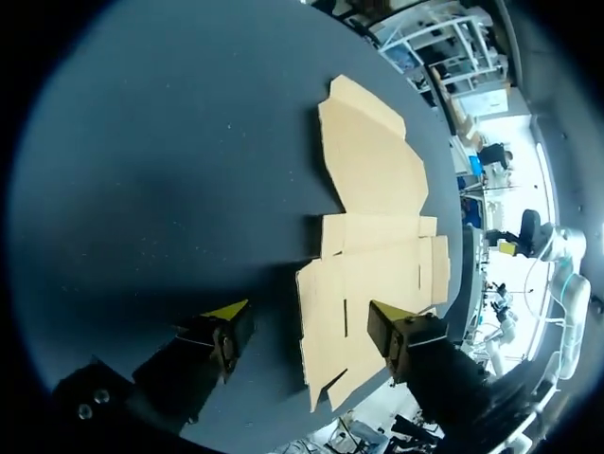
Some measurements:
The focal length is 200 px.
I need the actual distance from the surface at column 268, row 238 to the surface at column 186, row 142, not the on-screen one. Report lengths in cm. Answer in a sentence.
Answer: The estimated distance from the surface at column 186, row 142 to the surface at column 268, row 238 is 9.3 cm.
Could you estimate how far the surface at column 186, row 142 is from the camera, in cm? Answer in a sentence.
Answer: Looking through the camera, the surface at column 186, row 142 is about 11.3 cm away.
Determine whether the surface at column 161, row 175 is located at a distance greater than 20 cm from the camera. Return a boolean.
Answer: False
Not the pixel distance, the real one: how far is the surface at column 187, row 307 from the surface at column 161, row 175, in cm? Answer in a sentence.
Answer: The 3D distance between the surface at column 187, row 307 and the surface at column 161, row 175 comes to 8.8 cm.
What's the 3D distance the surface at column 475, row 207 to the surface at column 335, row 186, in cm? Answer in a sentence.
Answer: A string stretched from the surface at column 475, row 207 to the surface at column 335, row 186 would measure 428.9 cm.
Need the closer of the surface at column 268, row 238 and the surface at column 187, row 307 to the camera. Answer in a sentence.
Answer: Measured from the camera, the closer of the surface at column 268, row 238 and the surface at column 187, row 307 is the surface at column 187, row 307.
